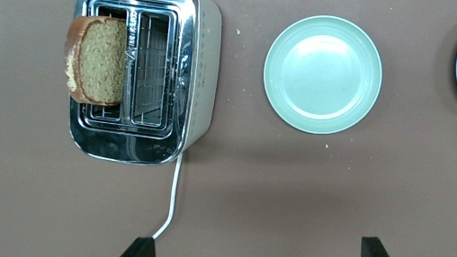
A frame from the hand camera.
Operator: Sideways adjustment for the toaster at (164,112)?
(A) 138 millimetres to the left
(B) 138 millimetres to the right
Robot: A
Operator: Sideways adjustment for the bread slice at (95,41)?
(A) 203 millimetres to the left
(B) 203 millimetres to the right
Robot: A
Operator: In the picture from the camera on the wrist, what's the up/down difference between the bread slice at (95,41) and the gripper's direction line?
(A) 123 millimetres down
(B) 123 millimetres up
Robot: B
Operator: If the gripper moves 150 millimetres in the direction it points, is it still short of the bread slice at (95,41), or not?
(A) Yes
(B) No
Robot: A
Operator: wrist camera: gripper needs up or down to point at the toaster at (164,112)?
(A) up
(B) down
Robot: A
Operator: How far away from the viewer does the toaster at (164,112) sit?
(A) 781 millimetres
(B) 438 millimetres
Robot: B
